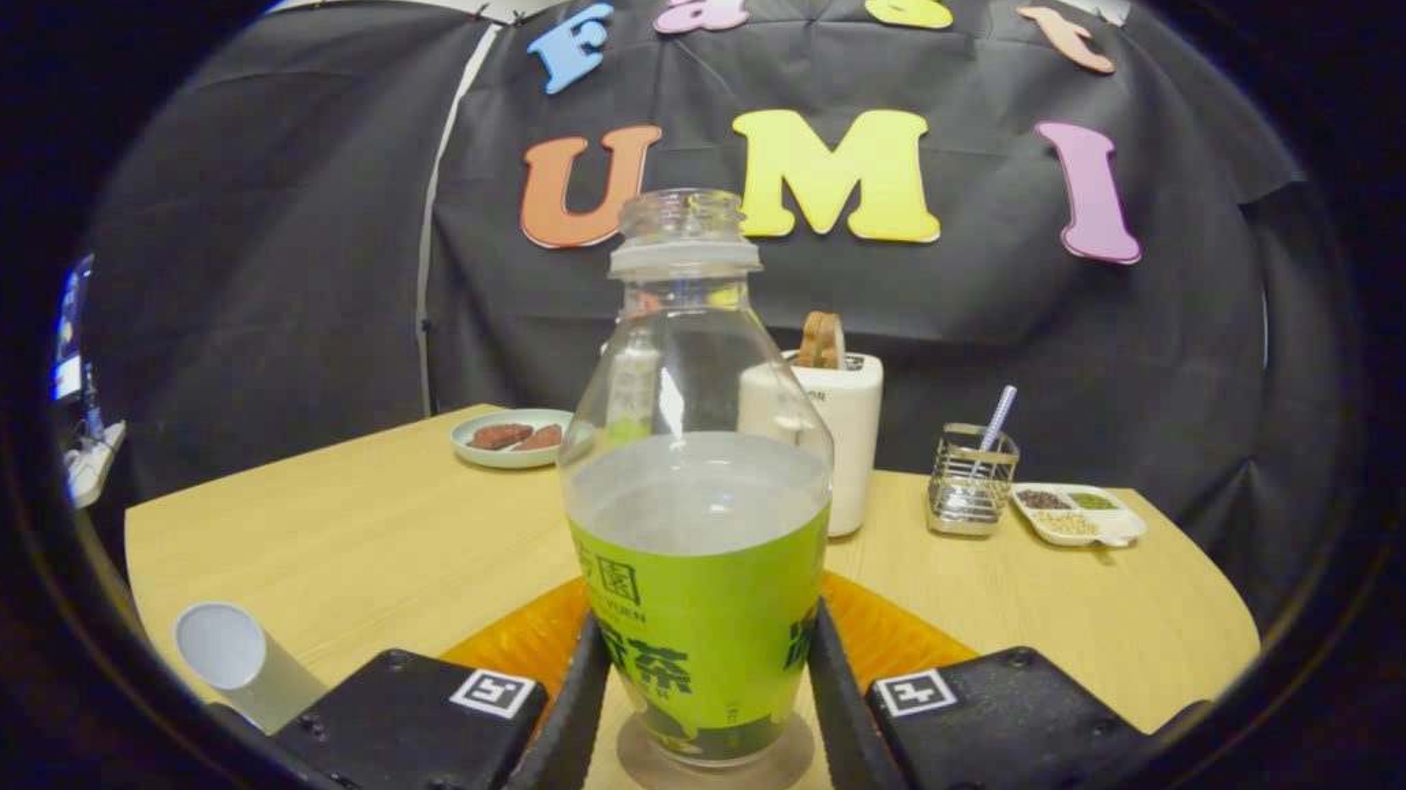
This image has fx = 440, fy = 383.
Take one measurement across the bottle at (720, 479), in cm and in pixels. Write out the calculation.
Real size ≈ 6.3 cm
Edges: (557, 461), (828, 491)
Size in pixels = √((828 - 557)² + (491 - 461)²) = 273 px
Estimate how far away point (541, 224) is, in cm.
75.0
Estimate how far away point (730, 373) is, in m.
0.094
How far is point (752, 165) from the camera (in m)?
0.602
